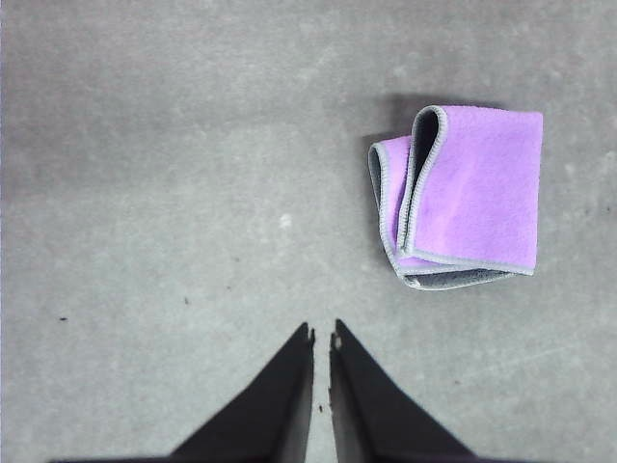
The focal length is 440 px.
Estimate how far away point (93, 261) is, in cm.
28.1
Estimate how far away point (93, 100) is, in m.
0.28
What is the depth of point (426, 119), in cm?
30.8
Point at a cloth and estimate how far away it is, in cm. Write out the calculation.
Position in the image: (455, 183)
Edges: (455, 106), (455, 286)
Size in the image = 286 - 106 = 180 px
Real size ≈ 13.5 cm
Depth = focal length × real size / size in the image = 440 × 13.5 / 180 = 33.0 cm
